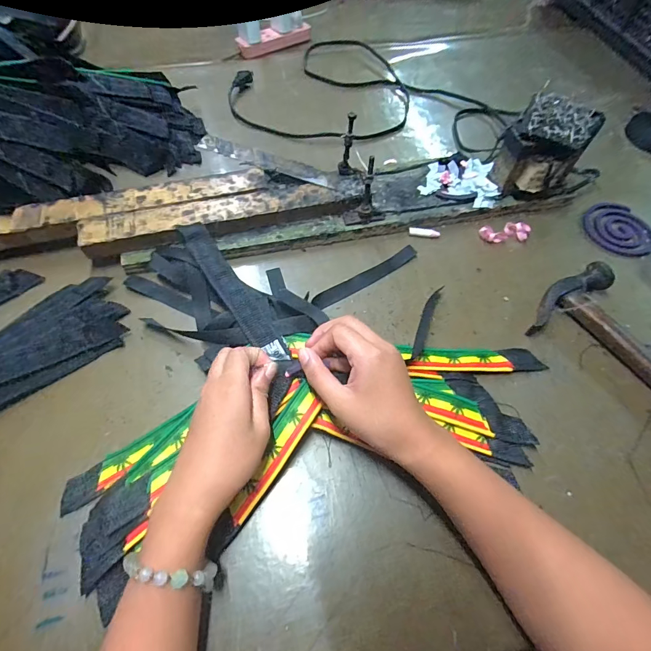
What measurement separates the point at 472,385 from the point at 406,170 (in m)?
0.31

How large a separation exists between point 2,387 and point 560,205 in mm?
659

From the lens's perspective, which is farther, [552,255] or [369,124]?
[369,124]

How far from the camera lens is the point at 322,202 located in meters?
0.44

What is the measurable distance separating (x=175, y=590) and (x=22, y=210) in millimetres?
421

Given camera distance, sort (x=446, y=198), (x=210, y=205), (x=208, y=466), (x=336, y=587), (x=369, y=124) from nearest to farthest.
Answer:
(x=208, y=466) → (x=336, y=587) → (x=210, y=205) → (x=446, y=198) → (x=369, y=124)

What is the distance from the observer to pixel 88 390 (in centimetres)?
35.9

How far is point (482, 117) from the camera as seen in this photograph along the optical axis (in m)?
0.62

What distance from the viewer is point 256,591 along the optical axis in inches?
11.16

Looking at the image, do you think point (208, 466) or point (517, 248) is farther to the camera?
point (517, 248)

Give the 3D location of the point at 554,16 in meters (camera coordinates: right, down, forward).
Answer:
(0.549, -0.740, 0.901)

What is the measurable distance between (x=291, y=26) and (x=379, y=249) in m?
0.56

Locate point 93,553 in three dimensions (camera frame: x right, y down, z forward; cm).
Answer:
(-17.5, 17.2, 28.4)

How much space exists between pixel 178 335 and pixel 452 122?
0.53 m

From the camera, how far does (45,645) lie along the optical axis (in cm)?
26.6

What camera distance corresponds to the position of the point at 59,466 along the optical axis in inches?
12.67

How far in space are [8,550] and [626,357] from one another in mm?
572

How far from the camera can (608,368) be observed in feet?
1.25

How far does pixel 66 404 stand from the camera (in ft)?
1.15

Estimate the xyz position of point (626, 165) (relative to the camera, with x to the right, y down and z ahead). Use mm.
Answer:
(472, -252, 590)

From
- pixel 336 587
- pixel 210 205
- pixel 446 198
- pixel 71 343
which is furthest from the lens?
pixel 446 198

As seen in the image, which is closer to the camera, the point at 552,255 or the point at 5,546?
the point at 5,546

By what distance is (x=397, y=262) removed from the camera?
44.9 cm
